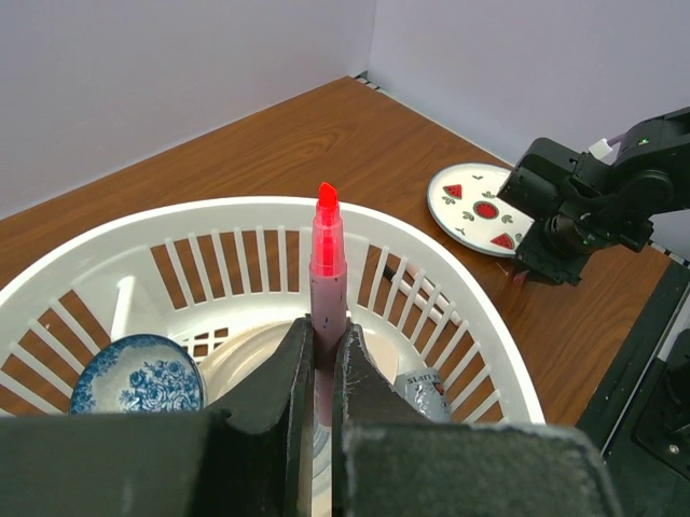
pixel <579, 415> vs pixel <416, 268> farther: pixel <416, 268>
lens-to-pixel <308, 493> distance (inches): 3
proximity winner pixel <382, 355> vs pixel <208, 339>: pixel <382, 355>
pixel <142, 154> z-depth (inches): 26
